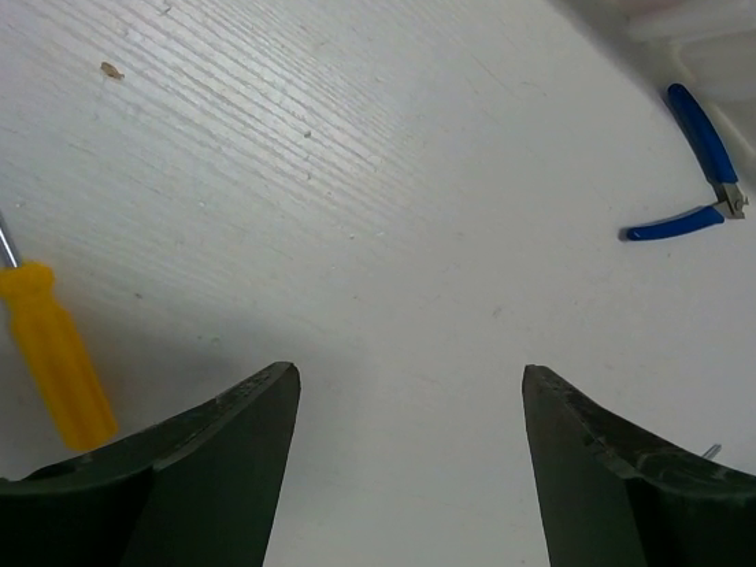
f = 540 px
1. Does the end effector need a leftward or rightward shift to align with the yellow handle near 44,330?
Left.
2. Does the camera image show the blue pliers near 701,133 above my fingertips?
Yes.
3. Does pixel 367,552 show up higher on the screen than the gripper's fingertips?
No.
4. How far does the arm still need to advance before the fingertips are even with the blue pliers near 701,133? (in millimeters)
212 millimeters.
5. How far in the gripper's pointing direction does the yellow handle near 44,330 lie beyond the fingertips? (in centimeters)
2.8 centimeters.
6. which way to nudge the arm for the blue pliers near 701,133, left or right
Right.
